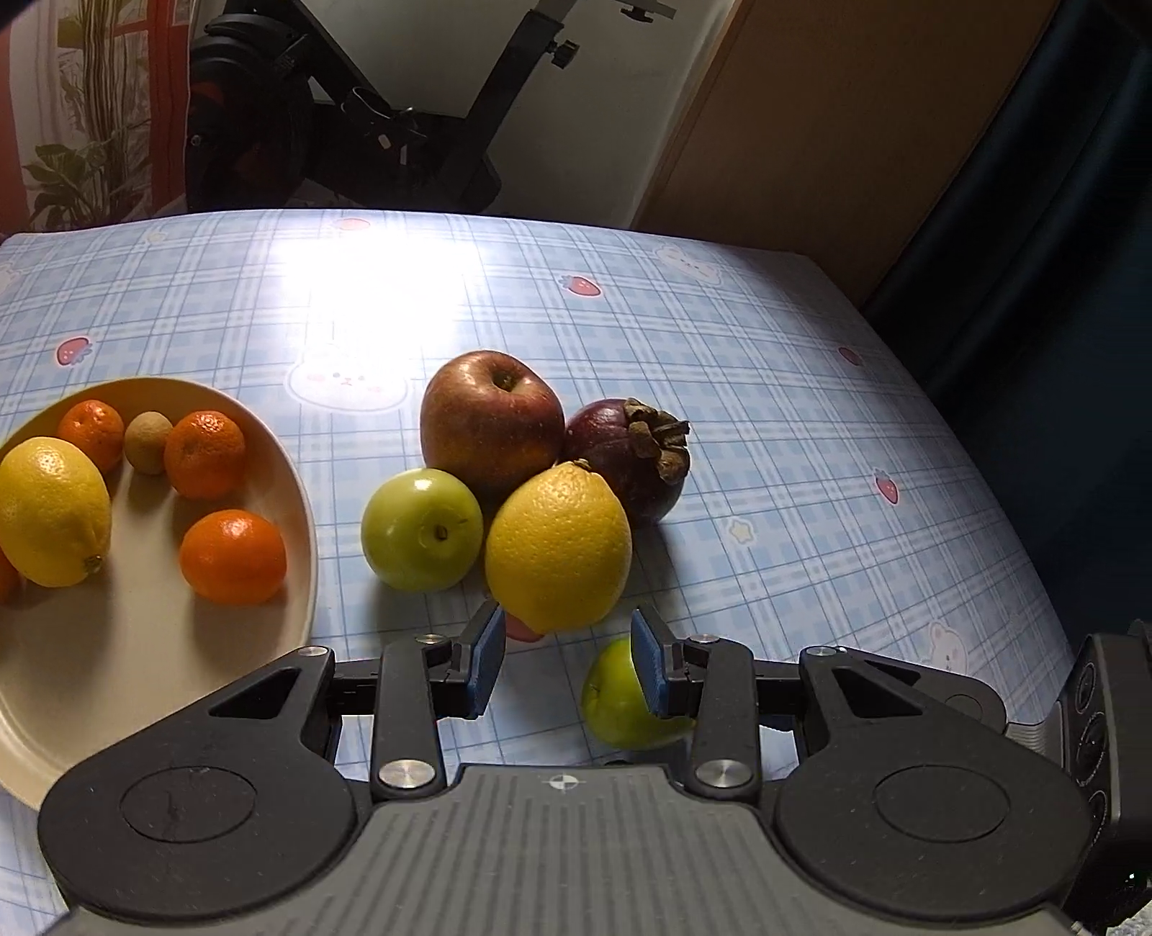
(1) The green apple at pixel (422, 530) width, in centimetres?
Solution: 4.5 cm
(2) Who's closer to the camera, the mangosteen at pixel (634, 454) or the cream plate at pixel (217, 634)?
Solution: the cream plate
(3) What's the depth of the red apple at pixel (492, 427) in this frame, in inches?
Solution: 8.0 in
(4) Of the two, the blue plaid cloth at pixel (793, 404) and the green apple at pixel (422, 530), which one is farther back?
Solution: the blue plaid cloth
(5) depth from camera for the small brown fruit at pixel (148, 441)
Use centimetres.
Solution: 17.8 cm
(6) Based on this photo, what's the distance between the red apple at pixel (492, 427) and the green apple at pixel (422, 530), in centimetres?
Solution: 4.8 cm
